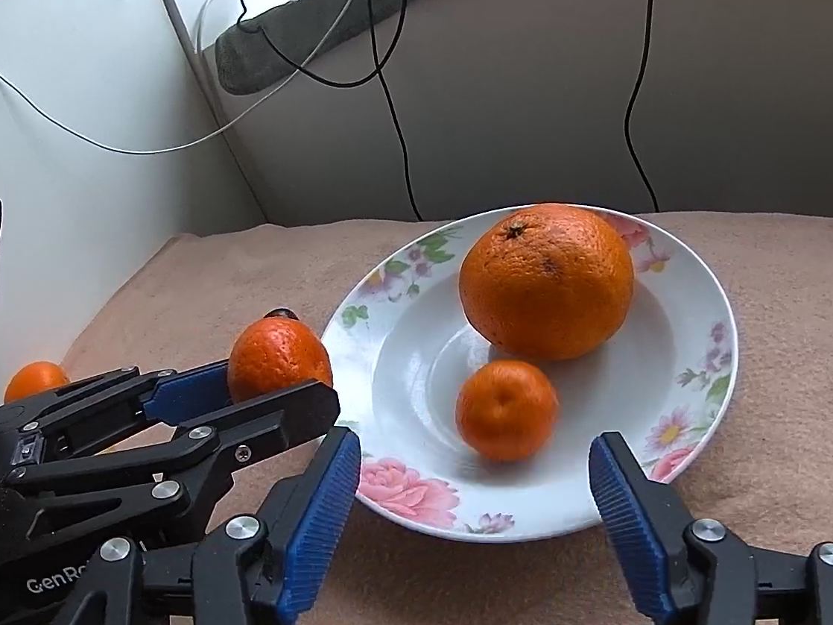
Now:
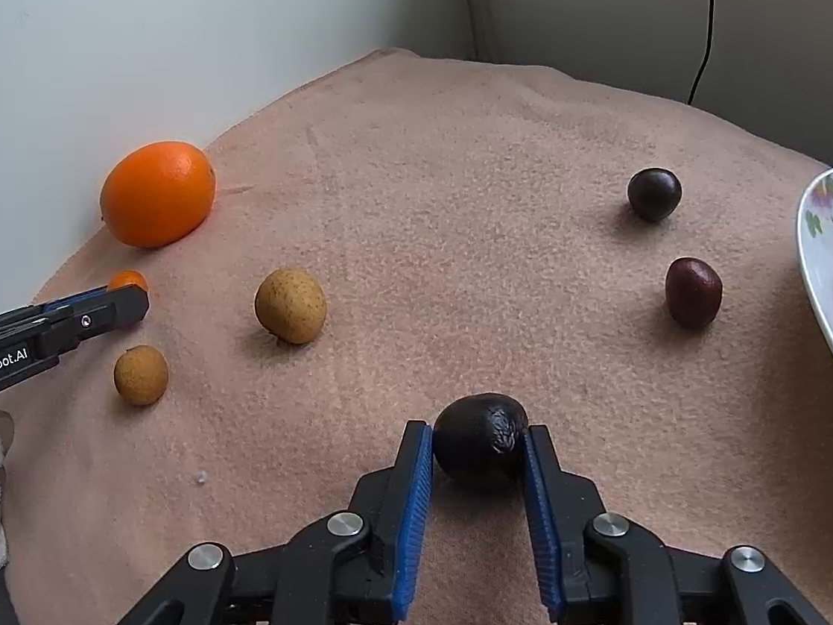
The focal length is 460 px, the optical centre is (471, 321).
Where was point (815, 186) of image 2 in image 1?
[369, 277]
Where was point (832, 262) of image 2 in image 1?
[374, 343]
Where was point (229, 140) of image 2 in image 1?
[80, 344]
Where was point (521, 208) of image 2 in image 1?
hidden
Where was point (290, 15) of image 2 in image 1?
[96, 237]
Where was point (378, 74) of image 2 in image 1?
[166, 266]
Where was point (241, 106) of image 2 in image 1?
[82, 317]
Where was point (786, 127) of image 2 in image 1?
[493, 182]
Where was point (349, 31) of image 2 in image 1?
[144, 232]
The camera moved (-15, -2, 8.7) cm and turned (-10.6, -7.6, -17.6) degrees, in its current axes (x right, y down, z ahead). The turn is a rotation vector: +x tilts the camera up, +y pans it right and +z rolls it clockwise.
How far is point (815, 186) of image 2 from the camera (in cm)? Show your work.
In image 1: (369, 277)
Lens distortion: too large to triangulate
Depth by eye ≈ 14.3 cm
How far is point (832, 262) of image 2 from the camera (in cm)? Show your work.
In image 1: (374, 343)
Lens distortion: too large to triangulate
Depth by eye ≈ 13.4 cm
